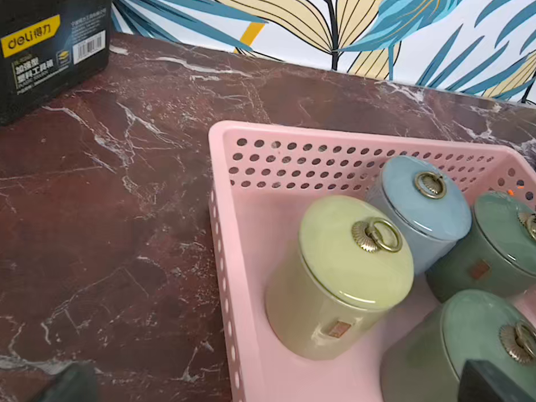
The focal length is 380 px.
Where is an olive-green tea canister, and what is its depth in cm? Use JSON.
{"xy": [344, 274], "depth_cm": 22.9}
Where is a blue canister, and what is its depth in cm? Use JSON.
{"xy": [420, 199], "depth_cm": 29.2}
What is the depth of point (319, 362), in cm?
28.2
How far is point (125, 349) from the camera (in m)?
0.249
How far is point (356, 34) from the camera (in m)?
0.587
